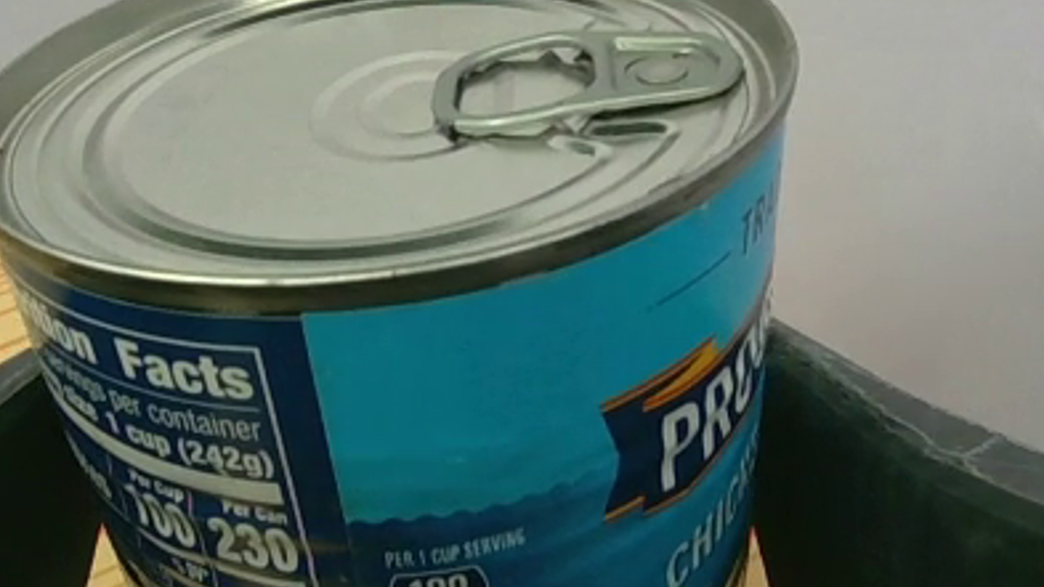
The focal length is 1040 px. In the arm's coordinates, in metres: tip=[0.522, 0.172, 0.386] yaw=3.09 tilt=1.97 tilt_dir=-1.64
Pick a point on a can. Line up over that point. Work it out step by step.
Can: at (386, 232)
Going straight down, the gripper lands at: (422, 340)
Gap right in the image ≈ 0.001 m
Gap up in the image ≈ -0.053 m, ignoring height (the point only appears above the landing spot because of the viewpoint)
Image right, in the arm's axes = (cos(yaw), sin(yaw)) = (cos(3.09), sin(3.09)) = (-0.999, 0.052)
Image up, in the arm's axes = (-sin(yaw), cos(yaw)) = (-0.052, -0.999)
Move = gap right · image right + gap up · image up = 0.001 · (-0.999, 0.052) + (-0.053) · (-0.052, -0.999) = (0.002, 0.053) m
New position = tip + move = (0.522, 0.172) + (0.002, 0.053) = (0.524, 0.225) m
Length of the move = √(0.002² + 0.053²) = 0.053 m
Lined up already (within 0.02 m)? 0.053 ≥ 0.02, so no
